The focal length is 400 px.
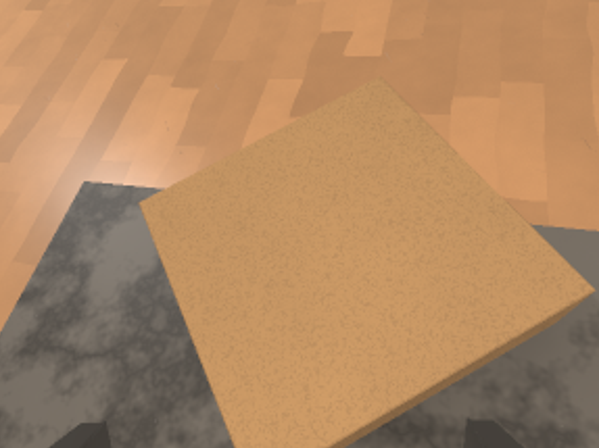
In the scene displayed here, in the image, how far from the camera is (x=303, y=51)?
35.8 centimetres

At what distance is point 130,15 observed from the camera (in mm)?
442

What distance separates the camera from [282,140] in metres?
0.24

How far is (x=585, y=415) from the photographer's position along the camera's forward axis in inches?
6.79

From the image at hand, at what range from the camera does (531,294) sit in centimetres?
16.5

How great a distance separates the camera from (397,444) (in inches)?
7.09

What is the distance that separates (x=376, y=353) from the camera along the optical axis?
16.3 cm

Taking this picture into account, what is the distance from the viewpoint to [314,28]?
372mm

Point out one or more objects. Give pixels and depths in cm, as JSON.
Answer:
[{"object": "box", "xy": [347, 278], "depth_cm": 18.5}]
